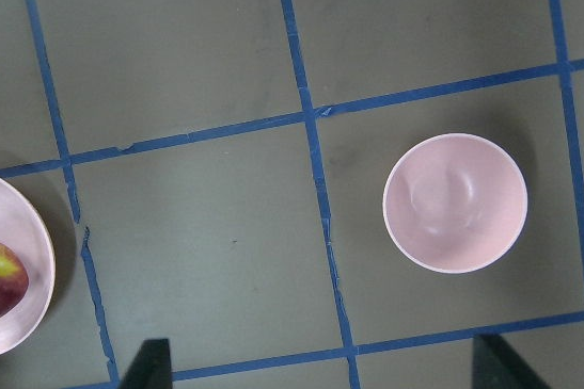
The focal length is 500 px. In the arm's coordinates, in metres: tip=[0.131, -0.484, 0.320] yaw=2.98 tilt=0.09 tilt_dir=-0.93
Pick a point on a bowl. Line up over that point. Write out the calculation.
Bowl: pixel (454, 203)
Going straight down, the gripper lands at: (318, 216)
Error right in the picture: about 0.124 m
Error up in the picture: about 0.012 m
Picture right, in the arm's axes = (cos(yaw), sin(yaw)) = (cos(2.98), sin(2.98)) = (-0.987, 0.161)
Picture up, in the arm's axes = (-sin(yaw), cos(yaw)) = (-0.161, -0.987)
Move = error right * picture right + error up * picture up = 0.124 * (-0.987, 0.161) + 0.012 * (-0.161, -0.987) = (-0.124, 0.008) m
Target = tip + move = (0.131, -0.484) + (-0.124, 0.008) = (0.007, -0.476) m
Length of the move = sqrt((-0.124)^2 + 0.008^2) = 0.124 m
Lined up to begin with (within 0.02 m)? 0.124 >= 0.02, so no
